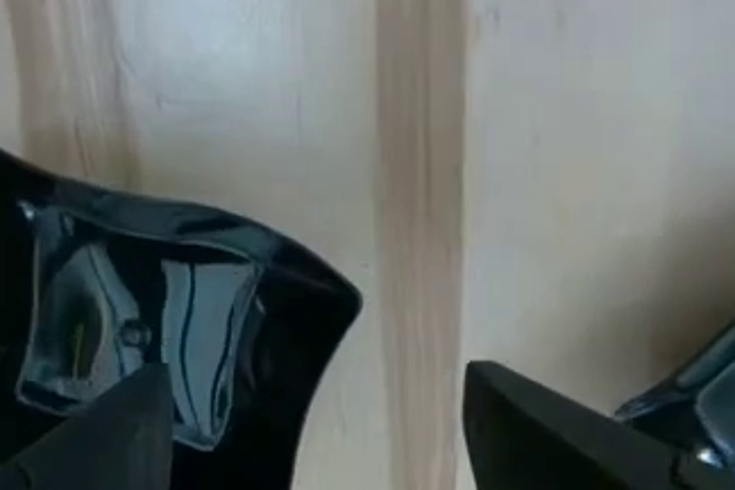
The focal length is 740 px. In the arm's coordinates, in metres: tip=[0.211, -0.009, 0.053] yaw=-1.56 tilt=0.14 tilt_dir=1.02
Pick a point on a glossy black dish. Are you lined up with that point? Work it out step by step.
Glossy black dish: pixel (75, 282)
Where the gripper would land: (343, 295)
Gap right in the picture ≈ -0.062 m
Gap up in the picture ≈ -0.001 m
Picture right, in the arm's axes = (cos(yaw), sin(yaw)) = (cos(-1.56), sin(-1.56)) = (0.011, -1.000)
Picture up, in the arm's axes = (-sin(yaw), cos(yaw)) = (1.000, 0.011)
Move = gap right * picture right + gap up * picture up = -0.062 * (0.011, -1.000) + (-0.001) * (1.000, 0.011) = (-0.002, 0.062) m
New position = tip + move = (0.211, -0.009) + (-0.002, 0.062) = (0.209, 0.053) m
Length of the move = sqrt((-0.002)^2 + 0.062^2) = 0.062 m
Lined up (within 0.02 m)? 0.062 >= 0.02, so no
